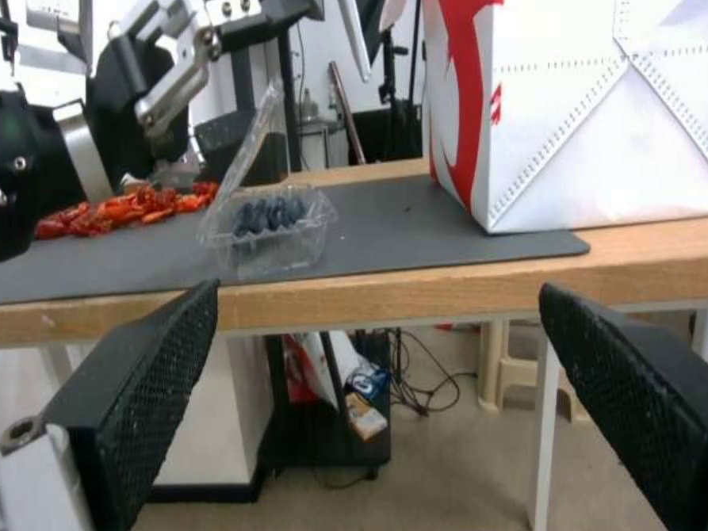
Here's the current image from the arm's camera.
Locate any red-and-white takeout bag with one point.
[583, 105]

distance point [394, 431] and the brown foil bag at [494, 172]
No brown foil bag in view

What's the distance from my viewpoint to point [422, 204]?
46.0 centimetres

